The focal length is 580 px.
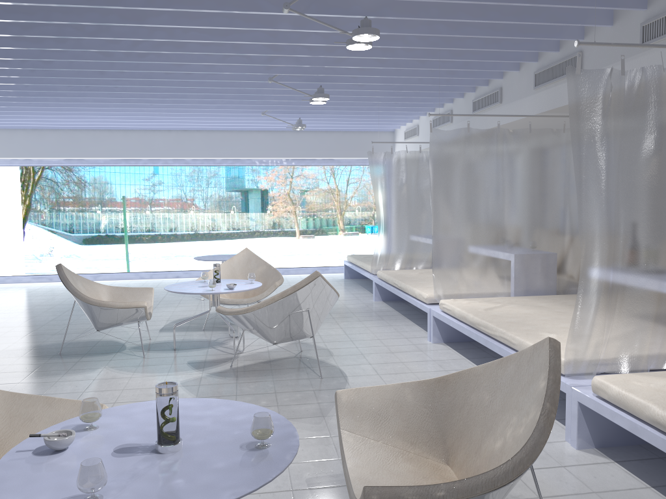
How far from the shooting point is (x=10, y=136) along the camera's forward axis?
9031 millimetres

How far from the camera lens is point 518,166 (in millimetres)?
5045

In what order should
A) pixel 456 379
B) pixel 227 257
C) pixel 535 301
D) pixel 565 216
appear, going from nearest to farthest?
pixel 456 379
pixel 535 301
pixel 565 216
pixel 227 257

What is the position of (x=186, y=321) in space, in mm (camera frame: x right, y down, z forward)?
(-1237, 609, 4887)

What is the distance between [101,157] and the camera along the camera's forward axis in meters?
9.27

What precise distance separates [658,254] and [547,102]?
248 cm

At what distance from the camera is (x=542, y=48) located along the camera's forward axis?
4.74 meters

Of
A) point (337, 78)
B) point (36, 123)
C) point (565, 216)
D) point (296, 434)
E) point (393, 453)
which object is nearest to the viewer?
point (296, 434)

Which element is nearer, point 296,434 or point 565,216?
point 296,434

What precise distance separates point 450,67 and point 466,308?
232 cm

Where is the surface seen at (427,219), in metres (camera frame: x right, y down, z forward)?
(1.19, -0.37, 7.26)

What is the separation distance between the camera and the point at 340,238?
11.8 m

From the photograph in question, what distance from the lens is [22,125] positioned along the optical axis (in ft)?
28.5

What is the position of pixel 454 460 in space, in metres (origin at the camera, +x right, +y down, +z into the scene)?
(0.44, 0.78, 2.12)

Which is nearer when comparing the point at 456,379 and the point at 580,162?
the point at 456,379

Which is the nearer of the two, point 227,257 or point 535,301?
point 535,301

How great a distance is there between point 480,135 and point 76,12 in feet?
10.7

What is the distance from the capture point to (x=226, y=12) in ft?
13.1

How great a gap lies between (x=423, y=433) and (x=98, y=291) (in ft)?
12.5

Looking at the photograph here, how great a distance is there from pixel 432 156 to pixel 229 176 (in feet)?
23.2

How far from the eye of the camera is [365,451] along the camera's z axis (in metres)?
2.12

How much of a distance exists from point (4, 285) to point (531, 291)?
7.97m

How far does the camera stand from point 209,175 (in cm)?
1128
